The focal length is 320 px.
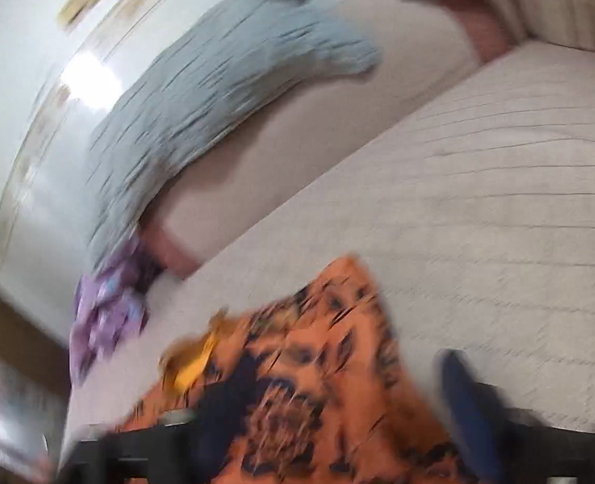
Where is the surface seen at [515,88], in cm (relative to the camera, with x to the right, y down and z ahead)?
(25.6, -19.8, 29.5)

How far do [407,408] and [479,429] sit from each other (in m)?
0.091

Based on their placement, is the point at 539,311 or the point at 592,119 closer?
the point at 539,311

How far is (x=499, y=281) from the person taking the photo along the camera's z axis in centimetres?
17.8

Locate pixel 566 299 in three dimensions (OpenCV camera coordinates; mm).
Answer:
(155, 31, 136)

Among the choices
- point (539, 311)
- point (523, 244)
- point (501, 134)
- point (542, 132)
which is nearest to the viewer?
point (539, 311)

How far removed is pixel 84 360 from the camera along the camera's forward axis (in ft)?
1.879

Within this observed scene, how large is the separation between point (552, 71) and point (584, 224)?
0.266 m

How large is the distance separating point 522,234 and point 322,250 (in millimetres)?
197

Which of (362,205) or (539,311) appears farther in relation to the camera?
(362,205)

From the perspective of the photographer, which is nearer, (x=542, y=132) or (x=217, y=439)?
(x=217, y=439)

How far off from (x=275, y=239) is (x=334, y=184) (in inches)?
4.20

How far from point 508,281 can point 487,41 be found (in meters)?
0.441

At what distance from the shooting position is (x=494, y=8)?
35.3 cm

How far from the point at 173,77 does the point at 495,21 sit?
20.50 inches

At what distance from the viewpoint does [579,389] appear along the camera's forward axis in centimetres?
10.2

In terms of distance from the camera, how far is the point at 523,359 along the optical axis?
0.450 feet

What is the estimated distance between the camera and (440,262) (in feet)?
0.731

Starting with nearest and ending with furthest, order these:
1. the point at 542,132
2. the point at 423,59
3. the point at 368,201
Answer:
the point at 542,132
the point at 368,201
the point at 423,59

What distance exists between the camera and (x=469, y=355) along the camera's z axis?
0.163 metres

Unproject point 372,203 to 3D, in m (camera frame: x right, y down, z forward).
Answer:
(0.078, -0.041, 0.333)

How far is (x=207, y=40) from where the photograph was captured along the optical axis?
16.18 inches

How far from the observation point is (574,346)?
0.117 metres
